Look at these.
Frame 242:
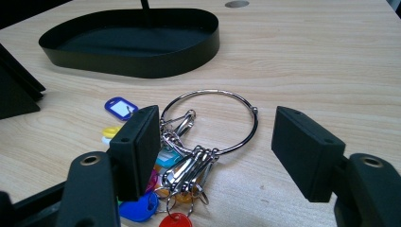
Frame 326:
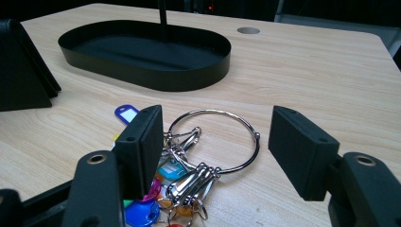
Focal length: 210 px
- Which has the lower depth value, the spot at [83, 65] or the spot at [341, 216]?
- Comparing the spot at [83, 65] with the spot at [341, 216], the nearer to the camera is the spot at [341, 216].
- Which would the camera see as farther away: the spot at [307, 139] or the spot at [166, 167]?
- Of the spot at [307, 139] and the spot at [166, 167], the camera is farther from the spot at [166, 167].
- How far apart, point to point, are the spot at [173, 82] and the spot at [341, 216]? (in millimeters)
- The distance separating the spot at [173, 82] and the spot at [341, 216] is roughly 215 mm.
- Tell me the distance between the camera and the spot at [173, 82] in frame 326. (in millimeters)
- The estimated depth of the spot at [173, 82] in frame 326 from the camera is 252 mm.
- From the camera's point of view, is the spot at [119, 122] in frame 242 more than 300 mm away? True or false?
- false
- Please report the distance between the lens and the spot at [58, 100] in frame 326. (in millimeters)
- The photo places the spot at [58, 100] in frame 326 at a depth of 249 mm.
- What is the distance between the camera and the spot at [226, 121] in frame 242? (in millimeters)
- From the look of it, the spot at [226, 121] in frame 242 is 184 mm from the camera.
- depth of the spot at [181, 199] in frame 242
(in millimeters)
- From the look of it, the spot at [181, 199] in frame 242 is 131 mm from the camera.
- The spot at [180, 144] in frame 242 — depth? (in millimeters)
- The photo places the spot at [180, 144] in frame 242 at a depth of 157 mm.
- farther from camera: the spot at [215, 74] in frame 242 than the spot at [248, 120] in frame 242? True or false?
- true
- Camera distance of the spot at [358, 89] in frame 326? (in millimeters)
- The spot at [358, 89] in frame 326 sits 263 mm from the camera.
